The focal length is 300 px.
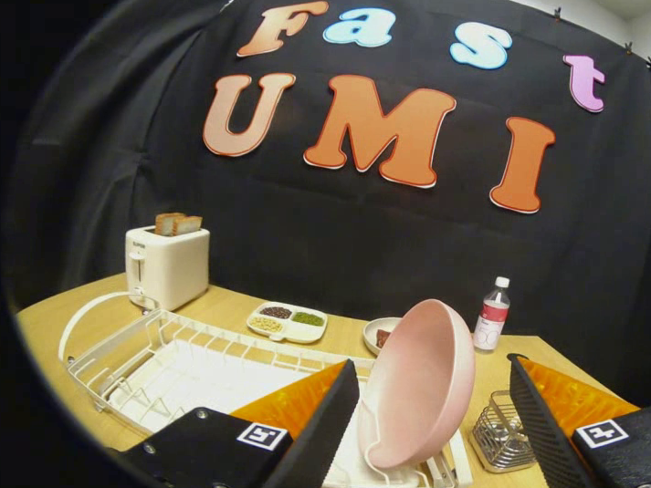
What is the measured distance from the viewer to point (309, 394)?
0.10 metres

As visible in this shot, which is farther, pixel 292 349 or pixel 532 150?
pixel 532 150

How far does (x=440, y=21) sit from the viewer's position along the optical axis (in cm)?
63.9

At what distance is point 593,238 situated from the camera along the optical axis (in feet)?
1.89

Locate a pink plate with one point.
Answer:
[418, 385]

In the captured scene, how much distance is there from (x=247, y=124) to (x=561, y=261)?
3.249 ft

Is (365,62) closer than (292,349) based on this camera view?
No

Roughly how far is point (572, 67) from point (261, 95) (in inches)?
38.59

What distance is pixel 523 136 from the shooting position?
2.009 feet

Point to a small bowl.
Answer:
(383, 333)

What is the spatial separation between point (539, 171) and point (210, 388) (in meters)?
0.88

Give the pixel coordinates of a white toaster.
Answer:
[165,265]

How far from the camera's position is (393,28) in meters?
0.68

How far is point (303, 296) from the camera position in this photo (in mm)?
784

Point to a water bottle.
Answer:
(490,316)

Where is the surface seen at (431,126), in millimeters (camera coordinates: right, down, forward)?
(248, -348, 672)

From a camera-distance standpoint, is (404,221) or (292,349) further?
(404,221)

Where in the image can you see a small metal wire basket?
(502, 432)

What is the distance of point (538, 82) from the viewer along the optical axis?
22.95 inches

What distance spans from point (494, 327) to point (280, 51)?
41.66 inches

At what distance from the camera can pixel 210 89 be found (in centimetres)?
82.4

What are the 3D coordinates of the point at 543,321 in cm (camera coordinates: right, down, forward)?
(57.5, 25.7, 63.0)

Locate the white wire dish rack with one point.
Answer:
(141, 358)
